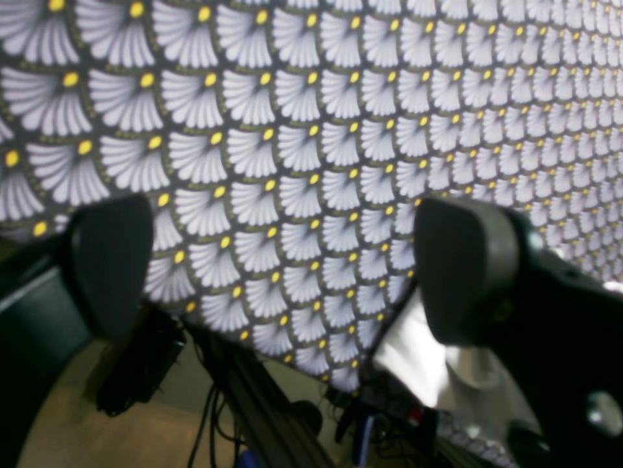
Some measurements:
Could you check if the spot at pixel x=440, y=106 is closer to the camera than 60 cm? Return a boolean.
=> True
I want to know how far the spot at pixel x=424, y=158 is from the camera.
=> 24.9 cm.
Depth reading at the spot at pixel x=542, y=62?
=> 28.9 cm.
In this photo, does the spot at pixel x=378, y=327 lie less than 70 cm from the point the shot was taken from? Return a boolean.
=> True
